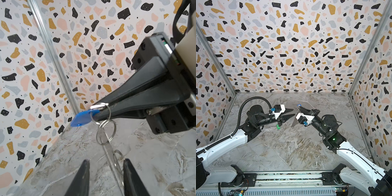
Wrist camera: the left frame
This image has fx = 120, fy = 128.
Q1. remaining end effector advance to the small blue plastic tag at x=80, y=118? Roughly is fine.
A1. 0.03 m in the pointing direction.

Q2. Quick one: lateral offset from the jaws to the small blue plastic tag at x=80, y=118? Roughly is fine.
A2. Probably 0.02 m to the left.

